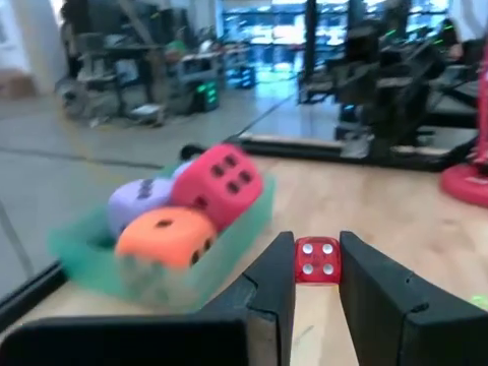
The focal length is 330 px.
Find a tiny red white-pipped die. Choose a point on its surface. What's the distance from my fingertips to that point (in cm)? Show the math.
Where the fingertips would meet: pixel (315, 243), depth ≈ 11.0 cm
Tiny red white-pipped die: pixel (315, 258), depth ≈ 9.6 cm
Forward = object depth - fingertip depth = 9.6 - 11.0 = -1.4 cm
Right of the fingertips ≈ -0.1 cm
Down from the fingertips ≈ 0.2 cm
Total distance = sqrt(forward^2 + right^2 + down^2) = sqrt((-1.4)^2 + (-0.1)^2 + 0.2^2) = 1.4 cm
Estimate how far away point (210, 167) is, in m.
0.369
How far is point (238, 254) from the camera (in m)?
0.410
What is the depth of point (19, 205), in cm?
218.1
